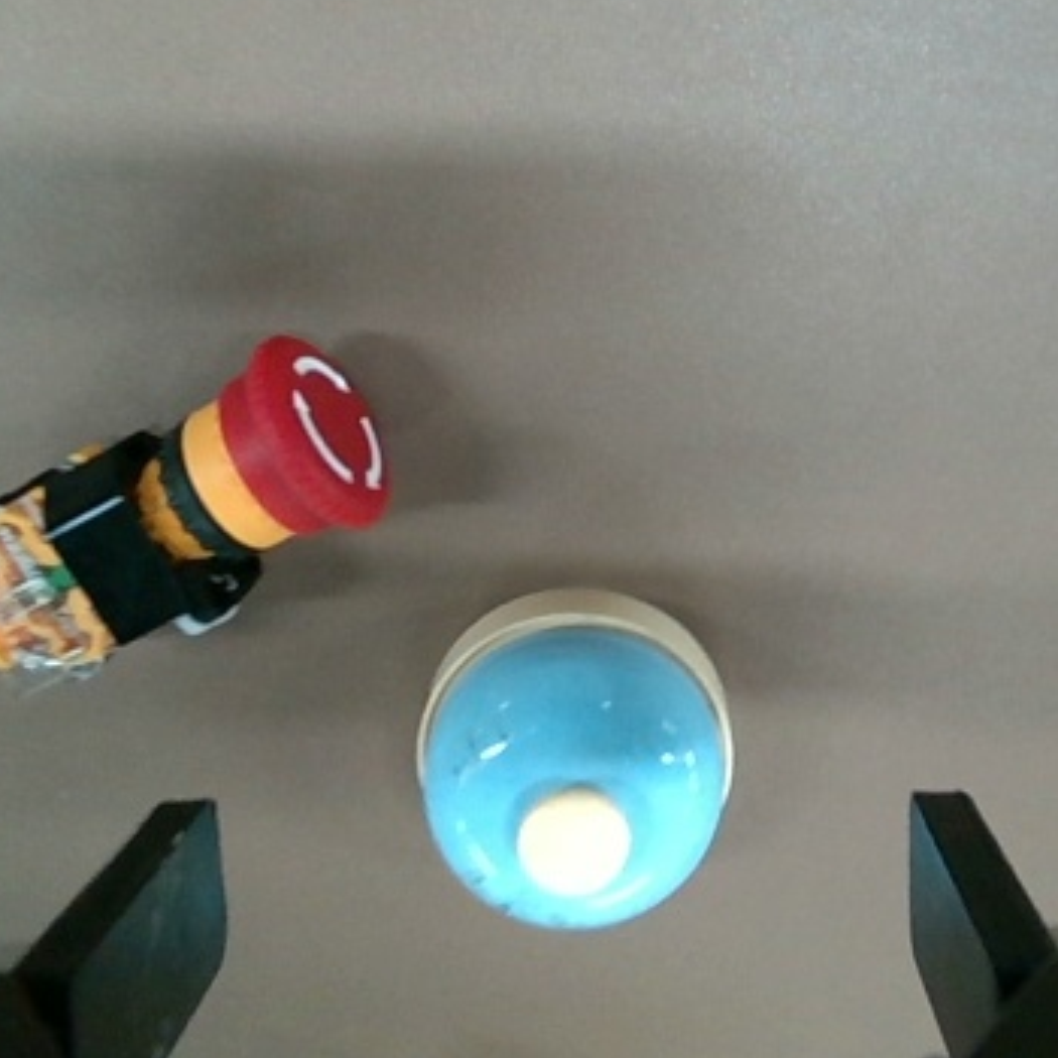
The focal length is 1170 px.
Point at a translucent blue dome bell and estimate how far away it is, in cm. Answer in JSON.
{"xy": [578, 711], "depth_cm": 21.4}
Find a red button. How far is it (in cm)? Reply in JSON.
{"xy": [303, 439], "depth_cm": 20.1}
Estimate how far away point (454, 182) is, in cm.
22.3
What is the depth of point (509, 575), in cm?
24.1
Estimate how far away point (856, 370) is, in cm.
23.2
